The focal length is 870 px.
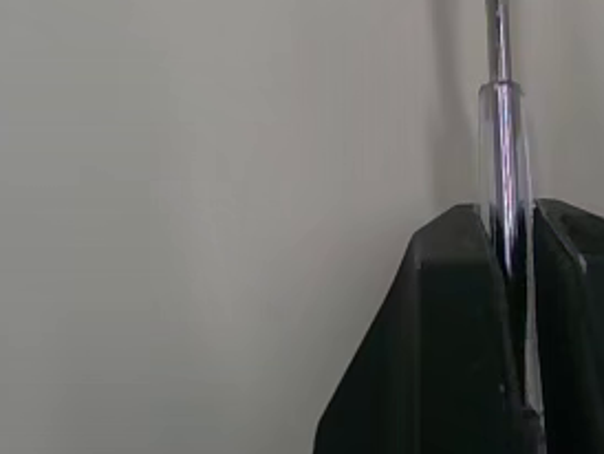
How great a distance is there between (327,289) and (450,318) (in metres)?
0.038

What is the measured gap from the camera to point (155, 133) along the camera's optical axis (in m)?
0.115

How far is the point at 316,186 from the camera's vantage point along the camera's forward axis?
11.1 cm

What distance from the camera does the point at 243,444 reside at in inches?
4.09

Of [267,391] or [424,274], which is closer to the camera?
[424,274]

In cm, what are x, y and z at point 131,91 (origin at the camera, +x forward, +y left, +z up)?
(11.6, 2.2, 1.8)

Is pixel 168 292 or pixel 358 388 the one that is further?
pixel 168 292

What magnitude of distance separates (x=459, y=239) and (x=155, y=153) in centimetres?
4.6

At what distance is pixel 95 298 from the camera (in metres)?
0.110

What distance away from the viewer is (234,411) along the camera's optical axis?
10.5 cm

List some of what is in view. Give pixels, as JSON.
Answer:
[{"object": "small clear-handled screwdriver", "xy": [492, 14]}]

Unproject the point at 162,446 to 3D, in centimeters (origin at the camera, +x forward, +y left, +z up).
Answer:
(10.5, 1.6, -2.5)

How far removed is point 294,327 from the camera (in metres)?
0.107

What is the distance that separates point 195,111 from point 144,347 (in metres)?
0.030

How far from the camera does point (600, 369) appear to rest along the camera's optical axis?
0.065 meters

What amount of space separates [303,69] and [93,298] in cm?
3.9

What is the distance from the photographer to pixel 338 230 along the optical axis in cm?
10.9
